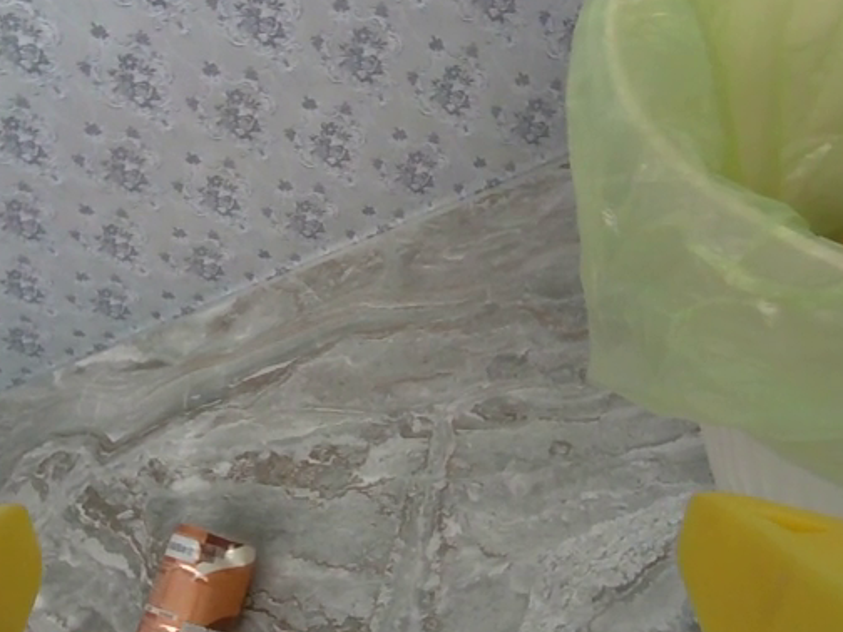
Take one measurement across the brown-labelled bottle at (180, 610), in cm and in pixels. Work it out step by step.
True size ≈ 5.7 cm
Edge pixels: (147, 599), (233, 628)
Size in pixels = √((233 − 147)² + (628 − 599)²) = 91 px
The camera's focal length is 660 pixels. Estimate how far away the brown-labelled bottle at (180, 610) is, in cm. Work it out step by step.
Depth = focal length × true size / size in pixels = 660 × 5.7 / 91 = 41.3 cm
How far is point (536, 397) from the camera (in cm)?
45.8
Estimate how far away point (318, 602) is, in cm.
42.7
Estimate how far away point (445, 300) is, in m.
0.549
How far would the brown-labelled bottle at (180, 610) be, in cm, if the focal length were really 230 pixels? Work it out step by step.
Depth = focal length × true size / size in pixels = 230 × 5.7 / 91 = 14.4 cm
